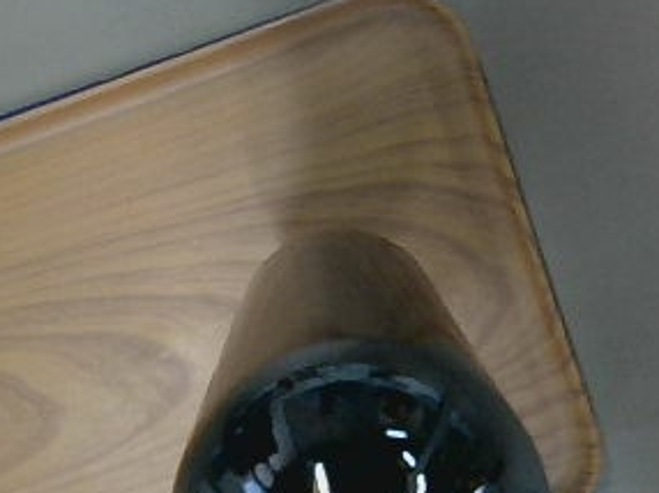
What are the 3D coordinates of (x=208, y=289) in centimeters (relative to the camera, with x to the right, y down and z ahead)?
(-4.9, 1.7, 43.3)

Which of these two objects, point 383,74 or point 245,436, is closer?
point 245,436

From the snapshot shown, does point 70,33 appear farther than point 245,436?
Yes

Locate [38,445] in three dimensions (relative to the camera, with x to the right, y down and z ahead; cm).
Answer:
(-12.3, 8.4, 44.3)

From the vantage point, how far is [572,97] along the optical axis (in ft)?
1.383

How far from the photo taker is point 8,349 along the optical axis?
1.444 feet

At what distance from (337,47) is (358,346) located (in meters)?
0.241

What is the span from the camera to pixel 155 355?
0.437 m

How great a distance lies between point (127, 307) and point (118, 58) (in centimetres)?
10.1

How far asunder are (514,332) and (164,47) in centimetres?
18.1

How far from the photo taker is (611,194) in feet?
1.389

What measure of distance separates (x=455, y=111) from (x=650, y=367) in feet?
0.421

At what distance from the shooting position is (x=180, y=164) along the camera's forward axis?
1.410 feet

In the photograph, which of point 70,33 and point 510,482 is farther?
point 70,33

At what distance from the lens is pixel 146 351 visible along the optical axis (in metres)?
0.437

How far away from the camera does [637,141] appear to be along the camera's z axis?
1.383 feet

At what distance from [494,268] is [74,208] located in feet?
0.562

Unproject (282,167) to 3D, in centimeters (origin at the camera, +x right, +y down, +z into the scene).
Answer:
(-1.9, -3.2, 42.7)

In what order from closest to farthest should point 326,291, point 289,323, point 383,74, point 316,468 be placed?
1. point 316,468
2. point 289,323
3. point 326,291
4. point 383,74

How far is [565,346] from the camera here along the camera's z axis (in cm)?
42.0

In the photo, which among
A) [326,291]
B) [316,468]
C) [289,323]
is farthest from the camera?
[326,291]

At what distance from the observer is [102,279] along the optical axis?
0.435m

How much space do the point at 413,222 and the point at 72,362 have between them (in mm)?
152
